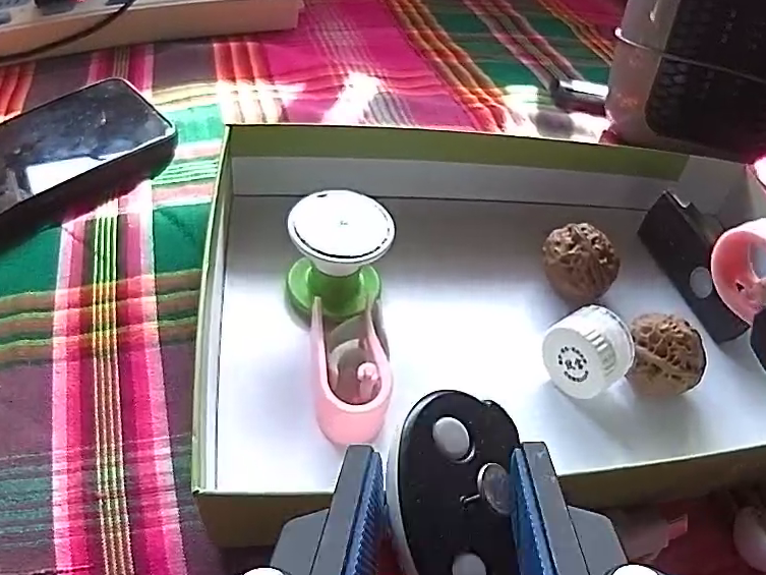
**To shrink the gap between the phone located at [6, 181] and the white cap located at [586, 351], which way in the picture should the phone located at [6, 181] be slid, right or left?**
right

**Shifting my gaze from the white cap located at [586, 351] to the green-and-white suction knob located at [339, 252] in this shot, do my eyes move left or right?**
left

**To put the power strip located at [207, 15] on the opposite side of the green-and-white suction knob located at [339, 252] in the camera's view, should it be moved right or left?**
right

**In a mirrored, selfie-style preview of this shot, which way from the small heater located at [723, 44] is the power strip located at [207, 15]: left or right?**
right

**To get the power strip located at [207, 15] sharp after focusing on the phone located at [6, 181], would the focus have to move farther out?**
yes

